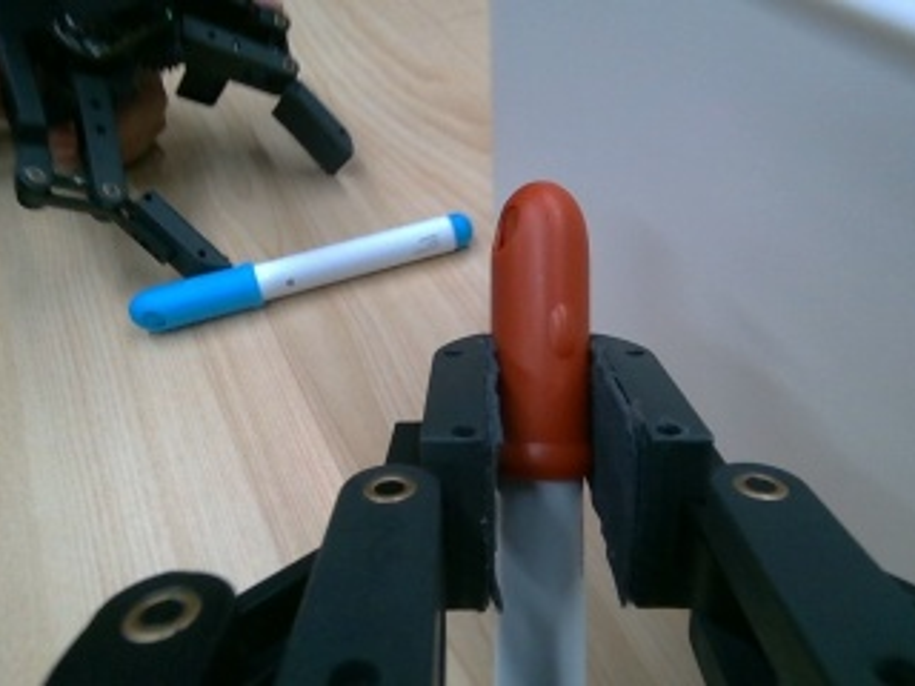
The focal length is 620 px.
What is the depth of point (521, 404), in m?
0.10
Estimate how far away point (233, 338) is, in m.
0.24
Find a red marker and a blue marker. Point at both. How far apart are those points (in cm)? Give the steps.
Red marker: pixel (541, 244), depth ≈ 10.0 cm
Blue marker: pixel (178, 304), depth ≈ 23.0 cm
Gap across the image ≈ 12.3 cm
Depth gap = 23.0 − 10.0 = 13.0 cm
Total distance = √(gap across the image² + depth gap²) = √(12.3² + 13.0²) = 17.9 cm
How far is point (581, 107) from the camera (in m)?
0.15
